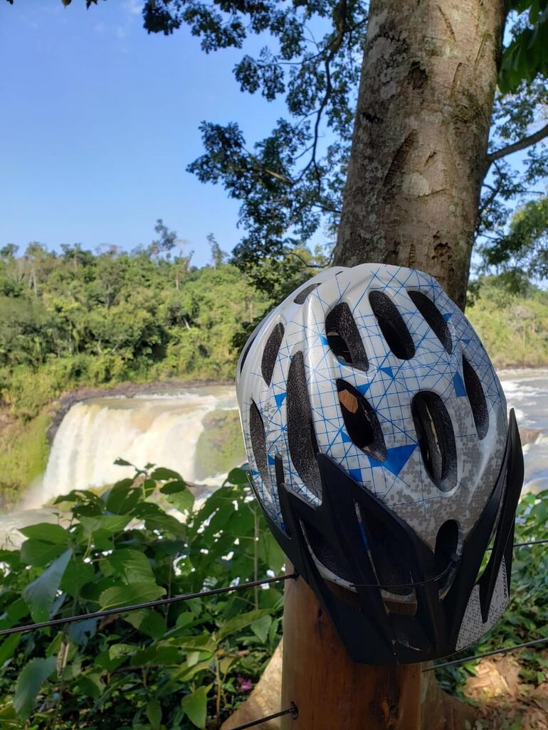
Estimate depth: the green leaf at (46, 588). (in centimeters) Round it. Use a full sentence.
From the lens, the green leaf at (46, 588) is about 74 centimeters away.
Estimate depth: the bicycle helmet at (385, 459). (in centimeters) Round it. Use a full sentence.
From the lens, the bicycle helmet at (385, 459) is about 50 centimeters away.
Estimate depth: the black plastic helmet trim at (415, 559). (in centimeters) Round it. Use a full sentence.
From the lens, the black plastic helmet trim at (415, 559) is about 49 centimeters away.
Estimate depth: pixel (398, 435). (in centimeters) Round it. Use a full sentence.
From the lens, pixel (398, 435) is about 50 centimeters away.
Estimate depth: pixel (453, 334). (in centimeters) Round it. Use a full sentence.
From the lens, pixel (453, 334) is about 55 centimeters away.
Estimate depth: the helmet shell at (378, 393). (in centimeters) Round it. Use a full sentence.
From the lens, the helmet shell at (378, 393) is about 50 centimeters away.
